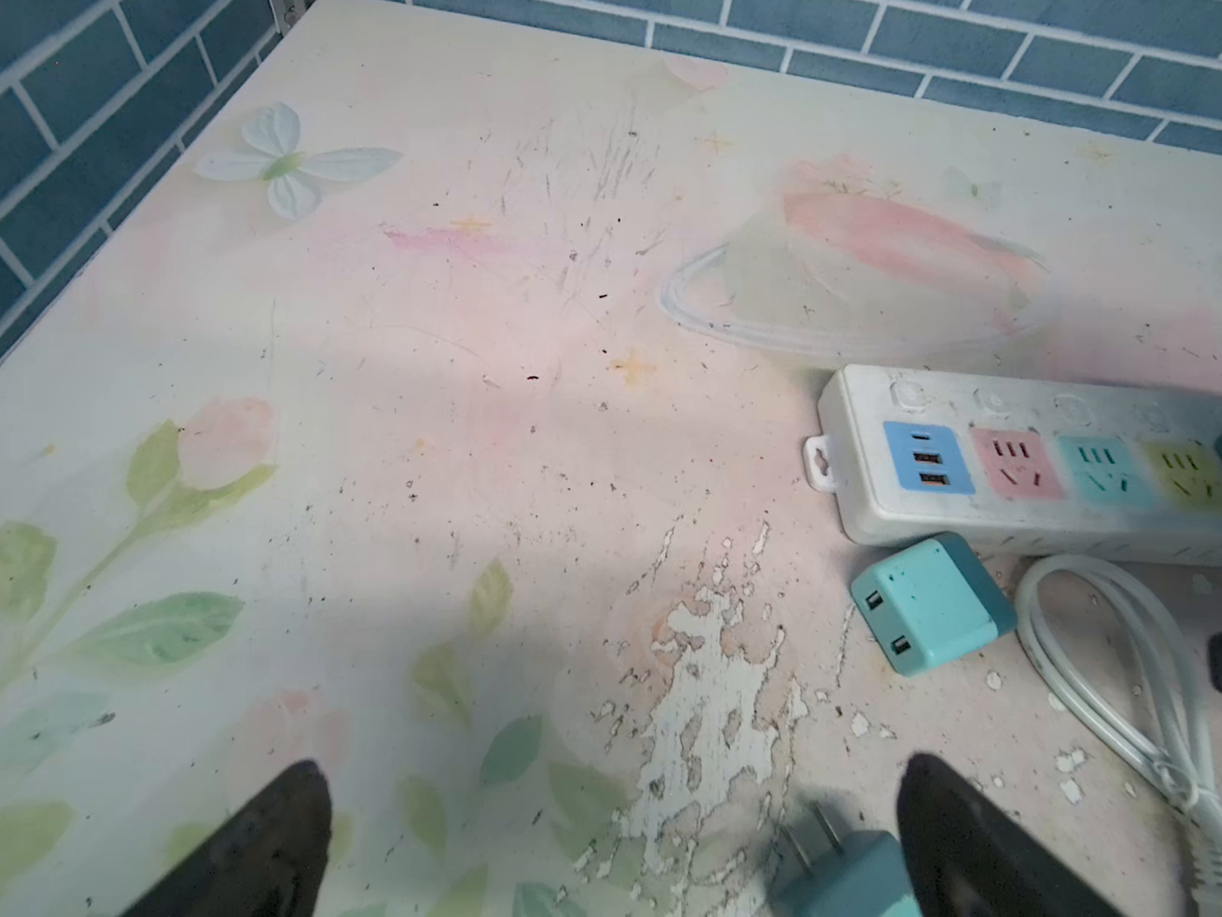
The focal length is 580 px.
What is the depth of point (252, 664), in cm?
21.4
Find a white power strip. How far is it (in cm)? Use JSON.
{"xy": [1038, 468], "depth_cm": 26.0}
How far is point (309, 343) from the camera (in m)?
0.29
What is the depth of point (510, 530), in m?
0.25
